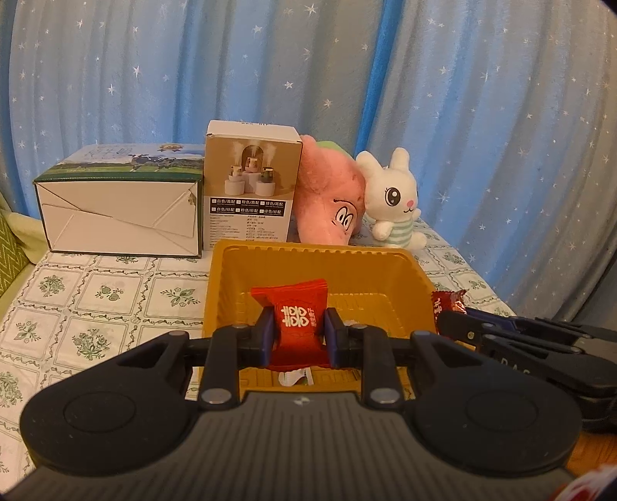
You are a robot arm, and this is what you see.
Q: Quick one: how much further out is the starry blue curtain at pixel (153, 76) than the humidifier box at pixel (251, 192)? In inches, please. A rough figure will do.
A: by 6 inches
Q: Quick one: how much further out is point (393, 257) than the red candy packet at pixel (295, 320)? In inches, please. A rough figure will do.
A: by 10 inches
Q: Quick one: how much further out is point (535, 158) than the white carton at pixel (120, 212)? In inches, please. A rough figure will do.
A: by 10 inches
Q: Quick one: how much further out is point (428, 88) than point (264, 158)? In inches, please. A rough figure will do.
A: by 6 inches
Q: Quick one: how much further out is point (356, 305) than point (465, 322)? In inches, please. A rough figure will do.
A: by 9 inches
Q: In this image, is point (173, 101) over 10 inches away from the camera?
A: Yes.
